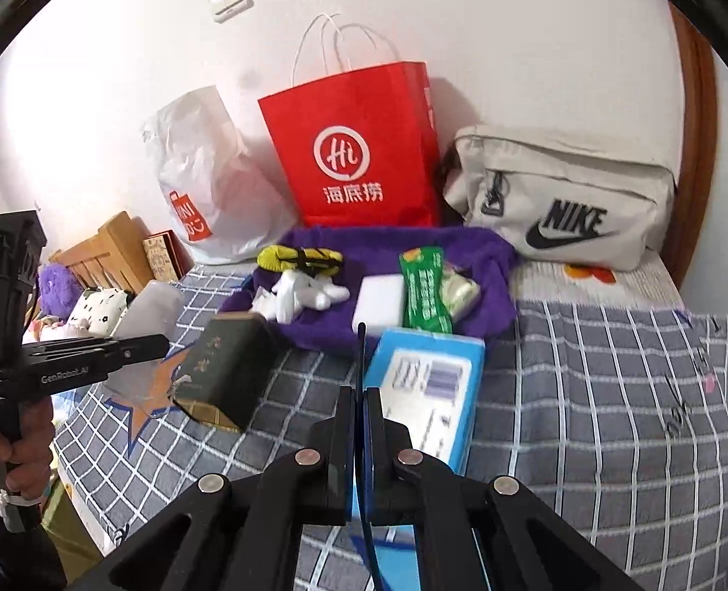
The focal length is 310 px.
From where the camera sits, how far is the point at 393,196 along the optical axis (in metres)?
0.430

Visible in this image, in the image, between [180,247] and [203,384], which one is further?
[180,247]

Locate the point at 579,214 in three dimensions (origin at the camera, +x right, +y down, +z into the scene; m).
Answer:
(0.277, -0.109, 0.318)

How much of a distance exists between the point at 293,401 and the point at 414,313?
158 millimetres

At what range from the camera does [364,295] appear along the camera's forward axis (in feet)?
1.159

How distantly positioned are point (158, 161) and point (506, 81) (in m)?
0.570

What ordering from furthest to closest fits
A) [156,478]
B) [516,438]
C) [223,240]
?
[223,240]
[156,478]
[516,438]

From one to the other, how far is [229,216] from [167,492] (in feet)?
1.337

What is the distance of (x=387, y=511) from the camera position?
0.061 meters

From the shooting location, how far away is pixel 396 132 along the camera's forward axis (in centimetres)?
36.4

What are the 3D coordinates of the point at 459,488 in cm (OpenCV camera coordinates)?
(2.3, 4.6, 6.1)

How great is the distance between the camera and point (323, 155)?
16.50 inches

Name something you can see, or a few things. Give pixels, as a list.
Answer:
- thin black watch strap [359, 367]

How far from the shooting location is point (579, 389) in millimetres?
232

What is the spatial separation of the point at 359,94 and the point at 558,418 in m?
0.423

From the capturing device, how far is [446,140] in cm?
45.2

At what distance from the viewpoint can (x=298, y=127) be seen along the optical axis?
400mm

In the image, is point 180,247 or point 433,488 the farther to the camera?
point 180,247
